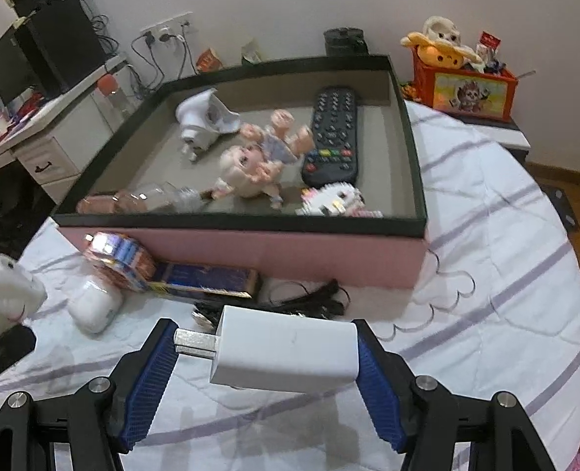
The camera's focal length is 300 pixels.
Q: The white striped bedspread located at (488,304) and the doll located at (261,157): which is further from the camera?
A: the doll
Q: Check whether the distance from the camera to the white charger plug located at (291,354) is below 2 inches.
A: nope
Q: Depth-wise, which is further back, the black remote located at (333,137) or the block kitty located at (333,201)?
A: the black remote
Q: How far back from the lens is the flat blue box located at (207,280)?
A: 7.5 inches
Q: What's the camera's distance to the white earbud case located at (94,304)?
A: 7.3 inches
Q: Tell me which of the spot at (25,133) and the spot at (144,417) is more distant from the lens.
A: the spot at (25,133)
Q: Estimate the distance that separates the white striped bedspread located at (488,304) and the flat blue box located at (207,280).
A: 7.1 inches
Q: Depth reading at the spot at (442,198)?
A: 8.3 inches
